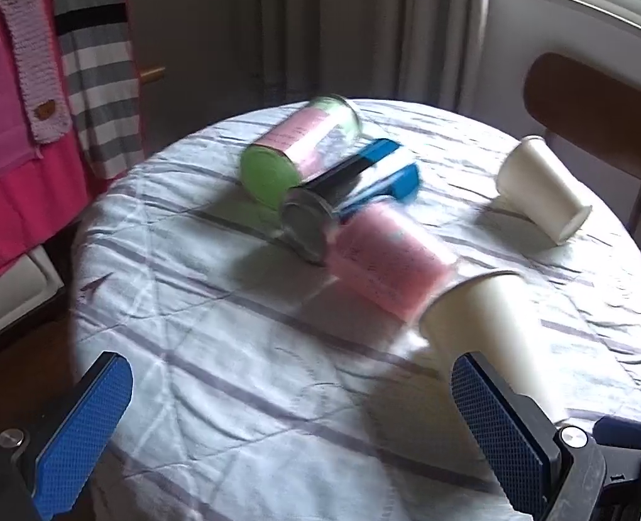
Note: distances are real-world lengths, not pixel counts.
Can you estimate how far point (110, 375) is from point (357, 78)? Answer: 111.5 centimeters or so.
Can you estimate how far point (245, 398) is from point (302, 217)? Answer: 12.6 centimeters or so.
Can you estimate how far point (200, 93) is from point (158, 260)? Answer: 123.9 centimeters or so.
